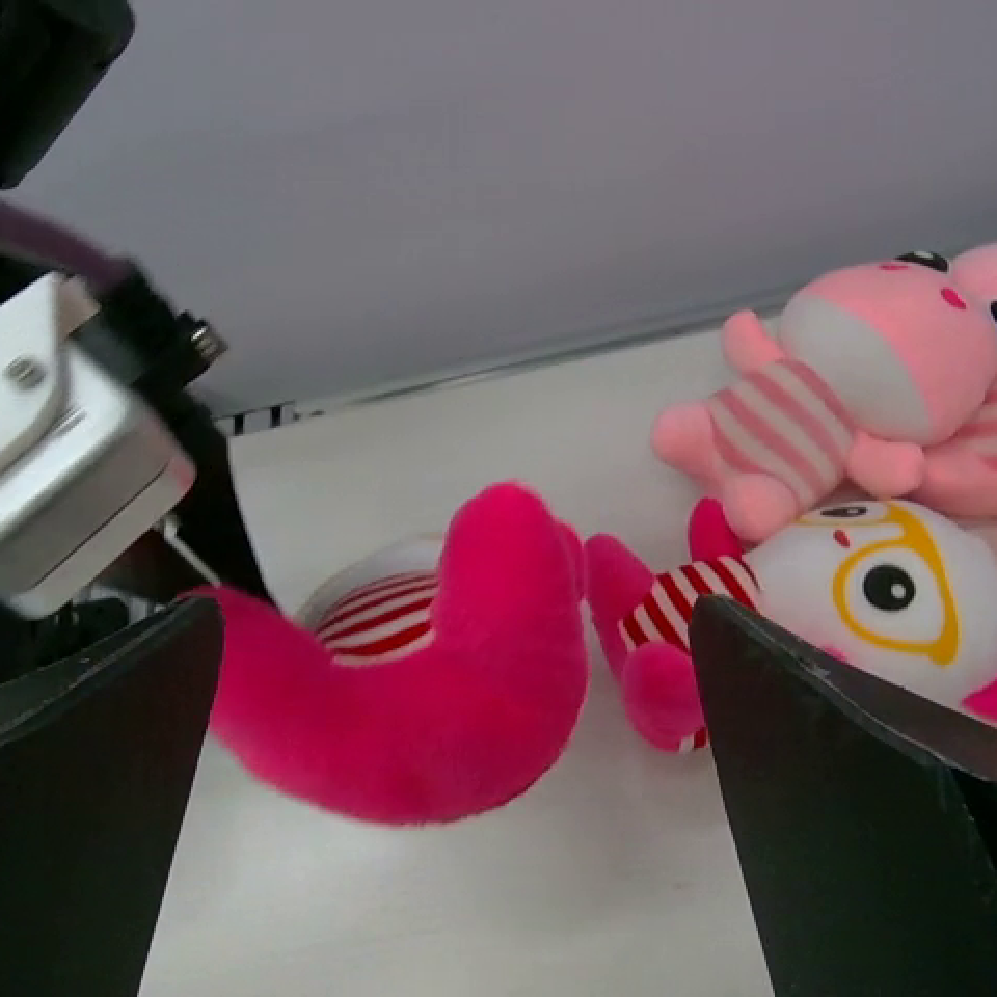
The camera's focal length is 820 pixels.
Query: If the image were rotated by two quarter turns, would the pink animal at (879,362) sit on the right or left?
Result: Left
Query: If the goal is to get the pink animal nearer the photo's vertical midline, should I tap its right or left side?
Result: Right
